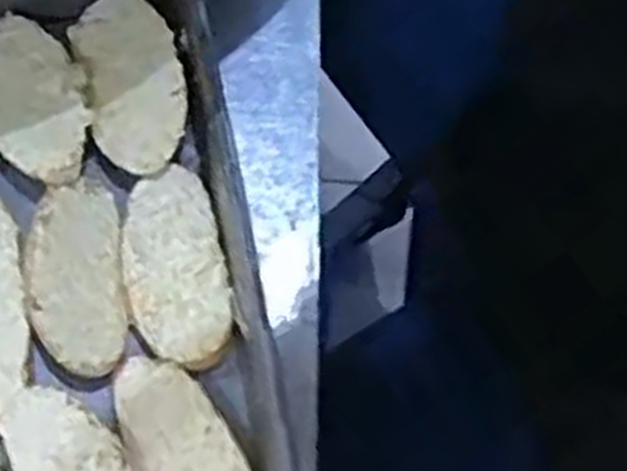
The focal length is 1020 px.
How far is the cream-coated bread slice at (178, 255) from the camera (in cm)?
44.7
